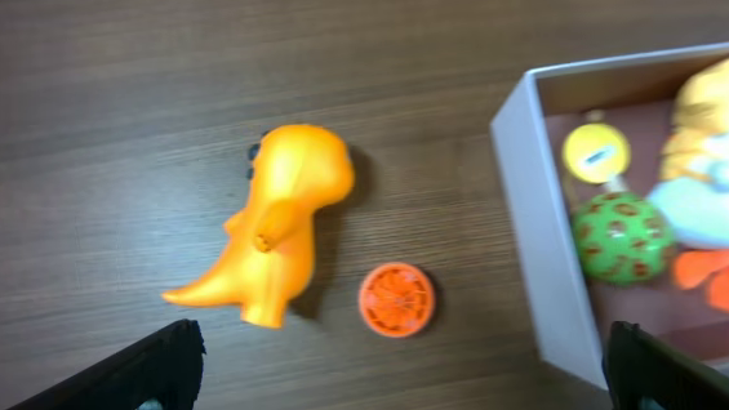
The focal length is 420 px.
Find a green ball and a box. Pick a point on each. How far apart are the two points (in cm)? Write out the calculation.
Green ball: at (625, 239), depth ≈ 26.9 cm
Box: at (627, 84), depth ≈ 30.8 cm
Difference in the image plane ≈ 11.2 cm
Depth difference = 30.8 - 26.9 = 3.9 cm
Straight-line distance = √(difference in the image plane² + depth difference²) = √(11.2² + 3.9²) = 11.9 cm
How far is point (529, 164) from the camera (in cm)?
27.4
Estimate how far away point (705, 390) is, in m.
0.064
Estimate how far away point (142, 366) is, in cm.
7.4
